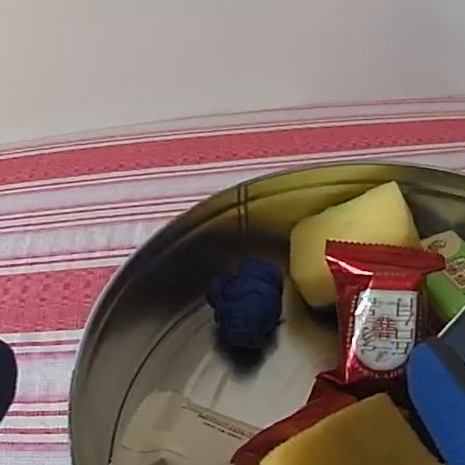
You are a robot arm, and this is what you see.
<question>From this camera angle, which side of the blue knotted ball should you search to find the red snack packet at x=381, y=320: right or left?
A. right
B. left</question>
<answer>A</answer>
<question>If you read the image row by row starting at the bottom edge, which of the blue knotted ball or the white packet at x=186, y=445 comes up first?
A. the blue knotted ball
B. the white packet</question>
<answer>B</answer>
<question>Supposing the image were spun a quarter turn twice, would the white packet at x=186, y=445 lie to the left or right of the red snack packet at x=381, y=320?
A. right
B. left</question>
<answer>A</answer>
